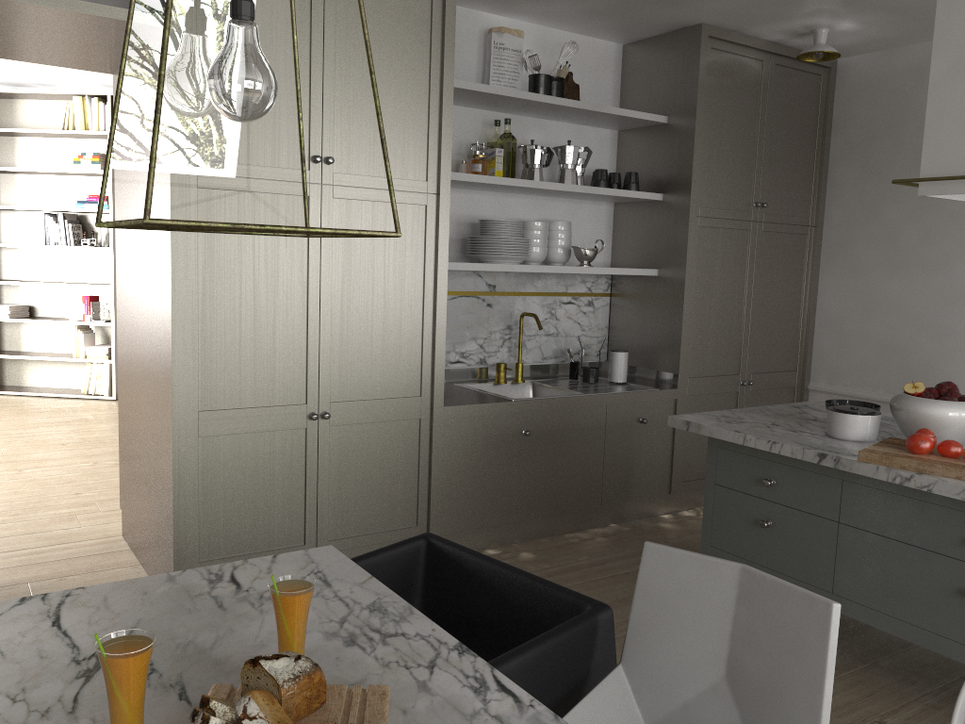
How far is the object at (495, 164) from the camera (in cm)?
379.6
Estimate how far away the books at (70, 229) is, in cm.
673.5
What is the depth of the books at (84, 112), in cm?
659.6
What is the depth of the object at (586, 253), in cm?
404.9
